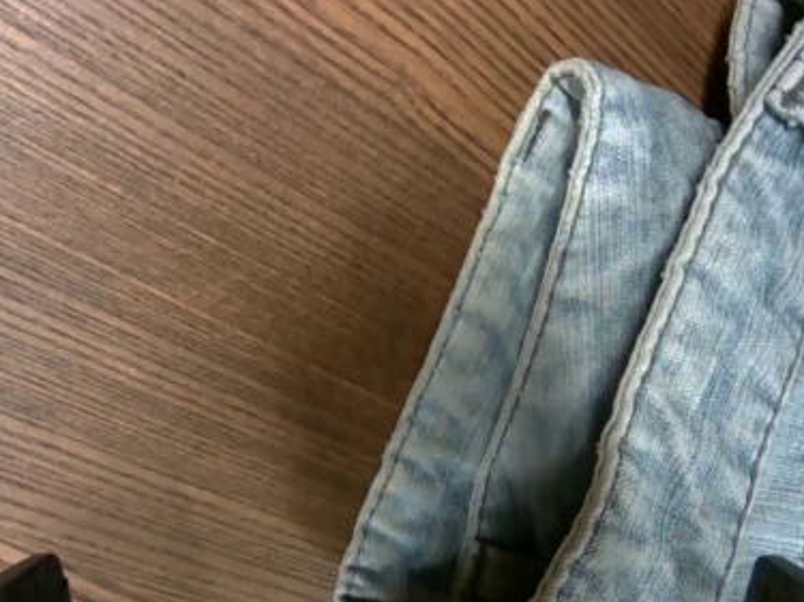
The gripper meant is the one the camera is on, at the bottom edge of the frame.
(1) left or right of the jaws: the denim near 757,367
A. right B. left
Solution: A
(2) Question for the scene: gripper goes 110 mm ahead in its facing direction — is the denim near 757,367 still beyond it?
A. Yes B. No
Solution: B
